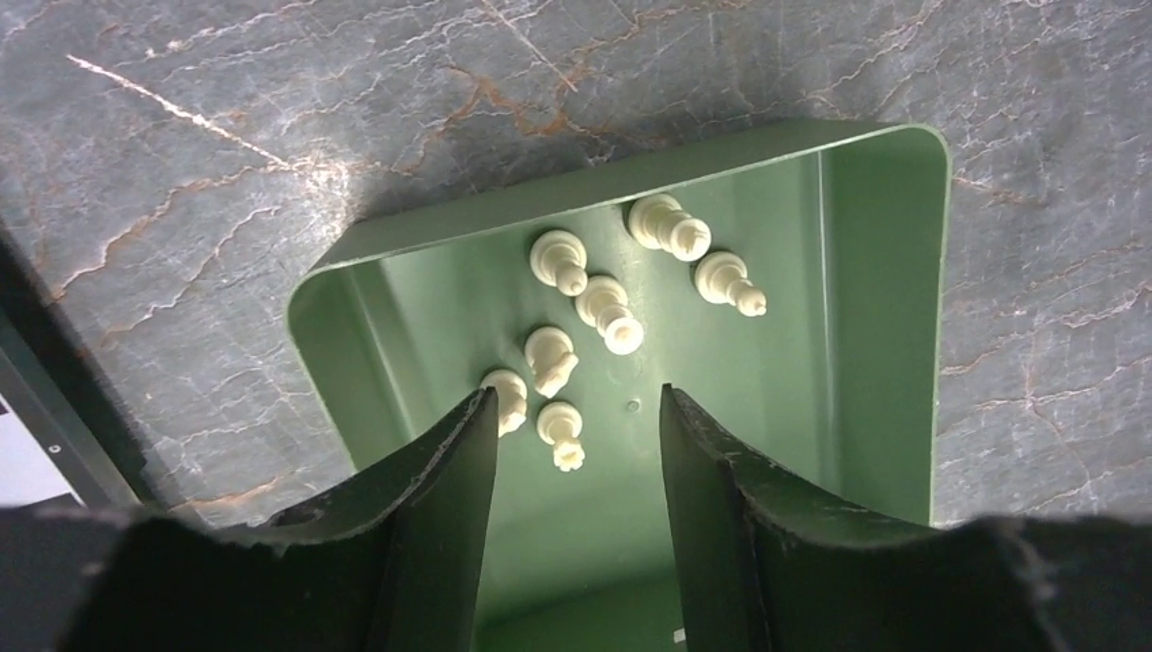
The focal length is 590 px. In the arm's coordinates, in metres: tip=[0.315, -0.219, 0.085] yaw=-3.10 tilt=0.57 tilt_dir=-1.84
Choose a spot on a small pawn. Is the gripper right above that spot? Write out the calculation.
Small pawn: at (726, 285)
Spot straight below the gripper: (541, 312)
Gap right in the image ≈ 0.065 m
Gap up in the image ≈ 0.011 m
Image right, in the arm's axes = (cos(yaw), sin(yaw)) = (cos(-3.10), sin(-3.10)) = (-0.999, -0.042)
Image up, in the arm's axes = (-sin(yaw), cos(yaw)) = (0.042, -0.999)
Move = gap right × image right + gap up × image up = 0.065 × (-0.999, -0.042) + 0.011 × (0.042, -0.999) = (-0.064, -0.014) m
New position = tip + move = (0.315, -0.219) + (-0.064, -0.014) = (0.251, -0.233) m
Length of the move = √((-0.064)² + (-0.014)²) = 0.066 m
Lined up (within 0.02 m)? 0.066 ≥ 0.02, so no
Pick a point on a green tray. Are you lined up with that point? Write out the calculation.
Green tray: at (818, 196)
Spot straight below the gripper: (541, 312)
Gap right in the image ≈ 0.106 m
Gap up in the image ≈ 0.041 m
Image right, in the arm's axes = (cos(yaw), sin(yaw)) = (cos(-3.10), sin(-3.10)) = (-0.999, -0.042)
Image up, in the arm's axes = (-sin(yaw), cos(yaw)) = (0.042, -0.999)
Move = gap right × image right + gap up × image up = 0.106 × (-0.999, -0.042) + 0.041 × (0.042, -0.999) = (-0.104, -0.045) m
New position = tip + move = (0.315, -0.219) + (-0.104, -0.045) = (0.211, -0.264) m
Length of the move = √((-0.104)² + (-0.045)²) = 0.113 m
Lined up (within 0.02 m)? 0.113 ≥ 0.02, so no
